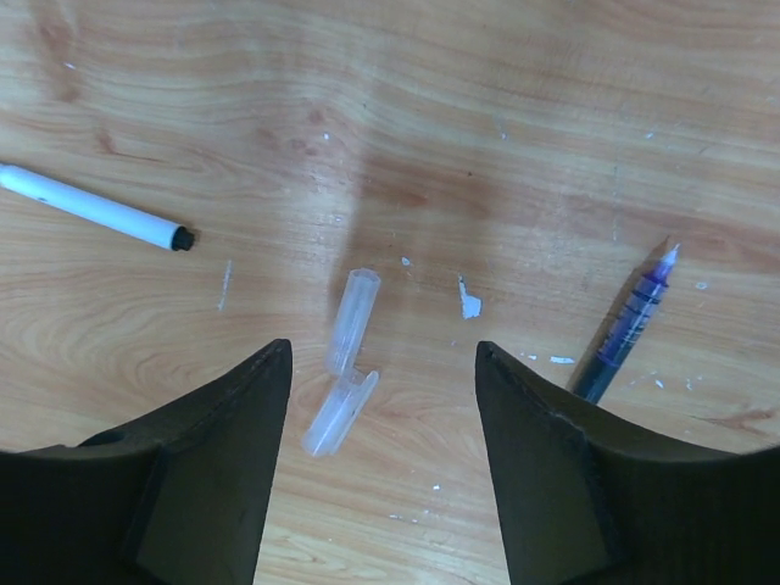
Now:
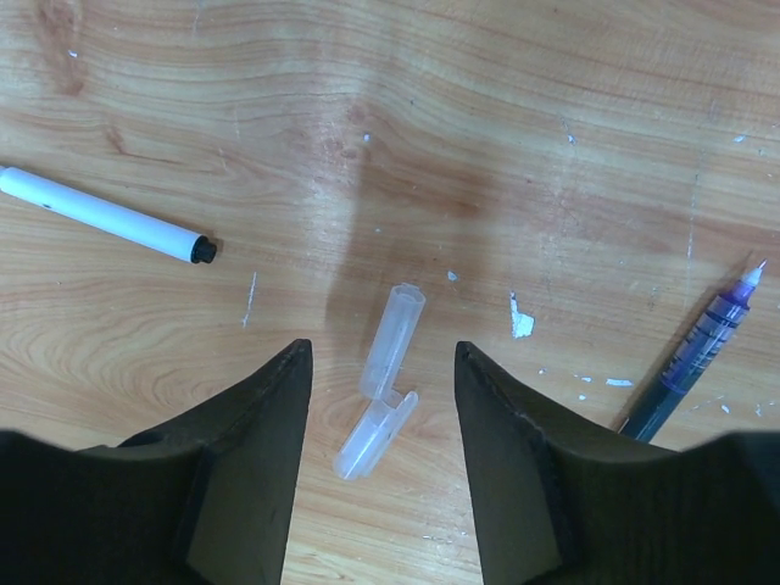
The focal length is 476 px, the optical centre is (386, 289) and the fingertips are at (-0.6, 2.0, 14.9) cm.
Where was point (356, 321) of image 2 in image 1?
[320, 304]
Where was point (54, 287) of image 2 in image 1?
[46, 276]
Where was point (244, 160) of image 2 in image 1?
[219, 158]
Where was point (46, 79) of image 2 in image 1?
[45, 87]
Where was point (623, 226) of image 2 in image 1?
[555, 213]
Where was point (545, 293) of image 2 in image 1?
[489, 275]
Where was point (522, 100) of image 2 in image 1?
[460, 103]
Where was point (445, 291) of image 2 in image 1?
[400, 276]
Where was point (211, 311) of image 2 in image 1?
[190, 297]
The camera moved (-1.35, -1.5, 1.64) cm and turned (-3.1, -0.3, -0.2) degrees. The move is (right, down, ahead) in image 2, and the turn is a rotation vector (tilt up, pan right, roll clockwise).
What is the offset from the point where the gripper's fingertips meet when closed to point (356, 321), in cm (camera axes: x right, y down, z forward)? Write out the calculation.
Same point in image 1: (320, 304)
Lens distortion: small
With the camera's turn undone = (320, 304) rotated by (3.1, 0.3, 0.2) degrees = (323, 278)
Parallax in y = 278 - 321 = -43 px
Pixels from centre = 278 - 289 = -11 px
Depth = (focal length · move down - pixels from centre · move ahead) / parallax = (476 · (-1.5) - (-11) · 1.64) / (-43) = (-714 - (-18.04)) / (-43) = -695.96 / (-43) = 16.2 cm
Right of the camera = (x - centre x) · depth / focal length = (356 - 386) · 16.2 / 476 = -1.0 cm
Down from the camera = (y - centre y) · depth / focal length = (321 - 289) · 16.2 / 476 = 1.1 cm
From the fingertips = (right, down, depth) - fingertips = (-1.0, 1.1, 16.2) - (-0.6, 2.0, 14.9) = (-0.4, -0.9, 1.3) cm
Between the fingers? maybe
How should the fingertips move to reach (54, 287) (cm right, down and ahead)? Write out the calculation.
Same point in image 1: (46, 276)
Lens distortion: small
With the camera's turn undone = (46, 276) rotated by (3.1, 0.3, 0.2) degrees = (49, 249)
Parallax in y = 249 - 287 = -38 px
Pixels from centre = 249 - 289 = -40 px
Depth = (focal length · move down - pixels from centre · move ahead) / parallax = (476 · (-1.5) - (-40) · 1.64) / (-38) = (-714 - (-65.6)) / (-38) = -648.4 / (-38) = 17.1 cm
Right of the camera ≈ -12.1 cm
Down from the camera ≈ -0.1 cm
From the fingertips = (right, down, depth) - fingertips = (-12.1, -0.1, 17.1) - (-0.6, 2.0, 14.9) = (-11.5, -2.1, 2.2) cm
Between the fingers? no
